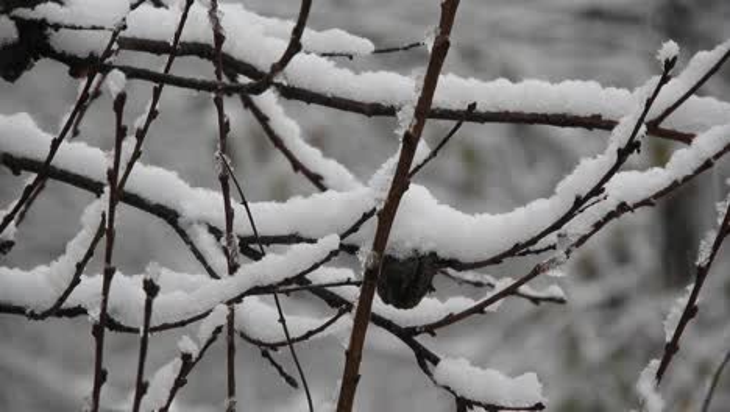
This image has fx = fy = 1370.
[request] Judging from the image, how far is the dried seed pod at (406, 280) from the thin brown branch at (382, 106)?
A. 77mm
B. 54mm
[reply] A
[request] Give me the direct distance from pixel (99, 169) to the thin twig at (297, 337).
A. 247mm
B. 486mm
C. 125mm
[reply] C
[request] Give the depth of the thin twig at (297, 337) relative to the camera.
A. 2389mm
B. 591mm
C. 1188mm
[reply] B
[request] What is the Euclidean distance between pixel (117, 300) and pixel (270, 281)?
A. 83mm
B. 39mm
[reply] A
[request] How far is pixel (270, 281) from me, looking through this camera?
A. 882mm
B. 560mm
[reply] B
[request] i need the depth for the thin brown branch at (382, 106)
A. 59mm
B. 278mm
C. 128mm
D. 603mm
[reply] D
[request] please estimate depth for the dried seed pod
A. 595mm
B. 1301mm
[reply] A
